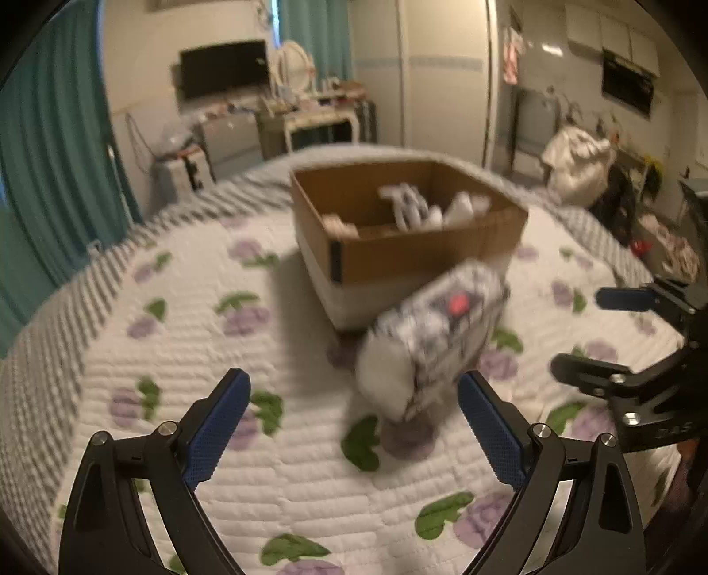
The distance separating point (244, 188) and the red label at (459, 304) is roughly 49.6 centimetres.
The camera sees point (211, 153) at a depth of 138.8 centimetres.
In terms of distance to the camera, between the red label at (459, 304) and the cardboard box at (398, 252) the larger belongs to the cardboard box.
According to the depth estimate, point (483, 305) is 16.7 centimetres from the camera.
